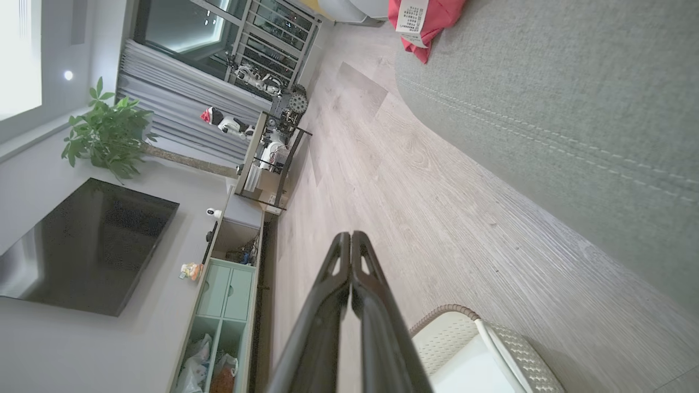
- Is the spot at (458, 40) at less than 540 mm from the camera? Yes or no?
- yes
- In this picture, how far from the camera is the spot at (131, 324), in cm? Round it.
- 167 cm
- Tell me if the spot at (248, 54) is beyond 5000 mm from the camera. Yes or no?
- no
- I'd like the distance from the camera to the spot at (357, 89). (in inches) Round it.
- 67 in
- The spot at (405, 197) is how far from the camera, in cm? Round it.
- 90 cm
